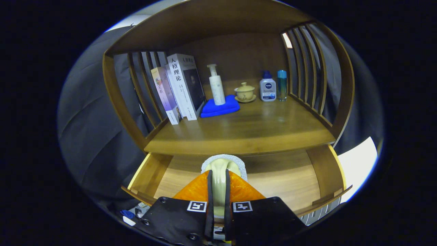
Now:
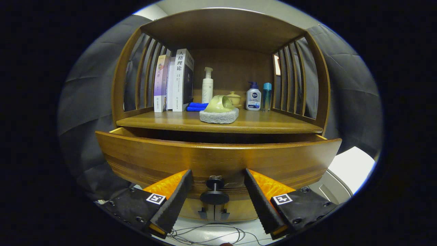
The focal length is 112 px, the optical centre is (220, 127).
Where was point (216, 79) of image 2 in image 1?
[224, 69]
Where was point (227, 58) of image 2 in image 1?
[228, 44]
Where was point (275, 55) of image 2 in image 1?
[284, 34]
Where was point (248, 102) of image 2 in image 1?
[263, 94]
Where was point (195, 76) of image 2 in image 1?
[200, 71]
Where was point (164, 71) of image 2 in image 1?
[164, 85]
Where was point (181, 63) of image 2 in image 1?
[178, 72]
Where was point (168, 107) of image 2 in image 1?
[183, 115]
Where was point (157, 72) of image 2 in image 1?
[157, 88]
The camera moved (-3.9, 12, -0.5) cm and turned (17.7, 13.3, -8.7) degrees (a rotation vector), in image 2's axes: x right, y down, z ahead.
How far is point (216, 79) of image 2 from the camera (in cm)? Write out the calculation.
Same point in image 1: (224, 69)
Lens distortion: too large to triangulate
Estimated depth ~ 48.1 cm
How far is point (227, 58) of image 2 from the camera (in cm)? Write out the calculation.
Same point in image 1: (228, 44)
Lens distortion: too large to triangulate
Estimated depth ~ 44.9 cm
